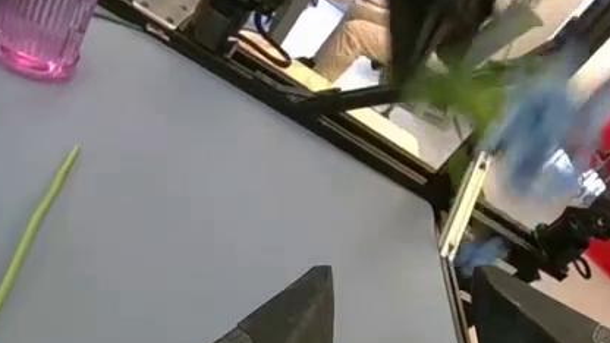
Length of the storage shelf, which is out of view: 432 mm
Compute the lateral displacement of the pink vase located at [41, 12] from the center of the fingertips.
left: 25.2 centimetres
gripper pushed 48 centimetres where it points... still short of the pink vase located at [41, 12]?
no
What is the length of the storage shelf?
432 mm
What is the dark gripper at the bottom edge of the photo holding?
Nothing visible
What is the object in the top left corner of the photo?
It is a pink, see-through ribbed glass or vase.
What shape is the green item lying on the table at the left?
Long and thin, like a stick
